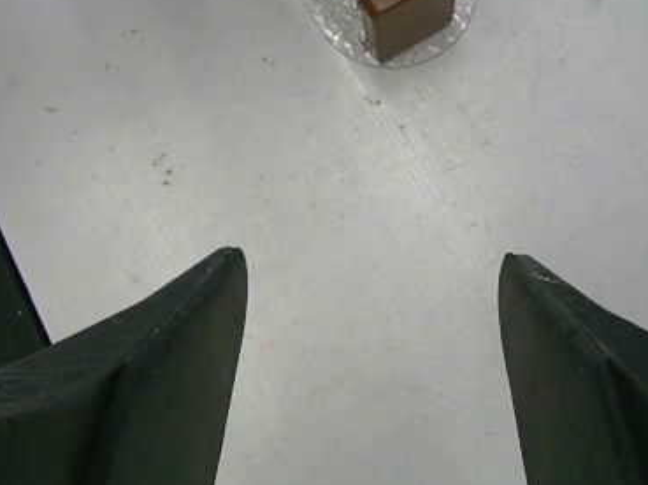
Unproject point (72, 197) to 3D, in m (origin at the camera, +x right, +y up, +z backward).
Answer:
(-0.171, 0.031, -0.486)

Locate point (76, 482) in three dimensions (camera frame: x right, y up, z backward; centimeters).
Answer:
(-2.5, -2.4, -7.3)

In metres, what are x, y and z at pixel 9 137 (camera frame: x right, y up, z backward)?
(-0.219, 0.074, -0.496)

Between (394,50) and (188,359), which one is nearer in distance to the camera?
(188,359)

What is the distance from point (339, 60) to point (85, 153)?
0.187 m

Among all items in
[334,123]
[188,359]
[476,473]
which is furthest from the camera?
[334,123]

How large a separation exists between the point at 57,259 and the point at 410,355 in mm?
245

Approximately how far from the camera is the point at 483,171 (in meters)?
0.453

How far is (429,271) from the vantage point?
1.480 ft

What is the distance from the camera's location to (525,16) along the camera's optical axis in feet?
1.510

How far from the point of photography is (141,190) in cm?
48.1

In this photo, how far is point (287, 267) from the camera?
1.519 feet

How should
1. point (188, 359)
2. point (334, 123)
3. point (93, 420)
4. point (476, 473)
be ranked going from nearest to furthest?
1. point (93, 420)
2. point (188, 359)
3. point (476, 473)
4. point (334, 123)

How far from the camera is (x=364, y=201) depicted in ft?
1.513

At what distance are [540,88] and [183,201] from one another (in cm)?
25.4

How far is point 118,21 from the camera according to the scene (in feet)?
1.628

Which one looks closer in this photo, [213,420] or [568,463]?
[568,463]

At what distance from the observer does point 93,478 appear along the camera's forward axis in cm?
7.8

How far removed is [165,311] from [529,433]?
2.56 inches

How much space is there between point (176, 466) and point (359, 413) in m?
0.352

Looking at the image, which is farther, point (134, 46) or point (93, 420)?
point (134, 46)

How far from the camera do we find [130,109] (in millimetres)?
488

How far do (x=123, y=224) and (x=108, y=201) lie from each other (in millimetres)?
20
